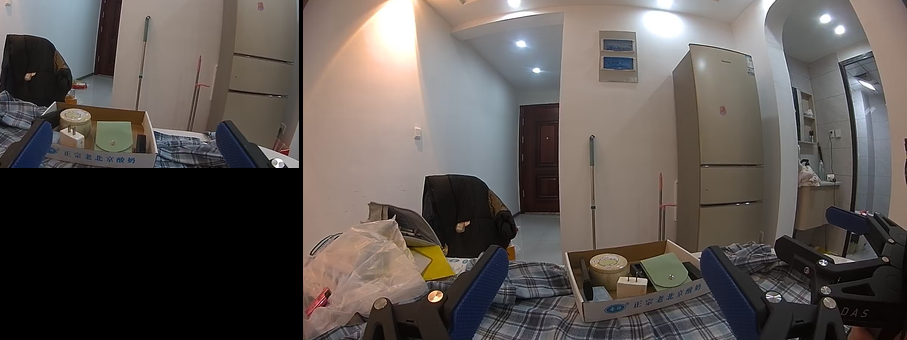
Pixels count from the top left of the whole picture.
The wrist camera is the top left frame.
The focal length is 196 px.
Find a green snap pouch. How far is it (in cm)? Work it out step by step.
Pixel: (113, 136)
Opposite edges: (95, 136), (132, 137)
Span in the image = √((132 - 95)² + (137 - 136)²) = 37 px
True span ≈ 7.1 cm
Depth = focal length × true span / span in the image = 196 × 7.1 / 37 = 37.6 cm
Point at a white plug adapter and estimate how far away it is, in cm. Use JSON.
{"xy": [71, 137], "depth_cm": 31.5}
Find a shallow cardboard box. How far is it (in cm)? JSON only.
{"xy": [102, 159], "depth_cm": 30.8}
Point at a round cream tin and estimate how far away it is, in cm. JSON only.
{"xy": [75, 119], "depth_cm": 38.6}
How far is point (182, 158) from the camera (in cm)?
35.1
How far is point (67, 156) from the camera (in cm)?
30.5
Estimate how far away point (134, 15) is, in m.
1.780
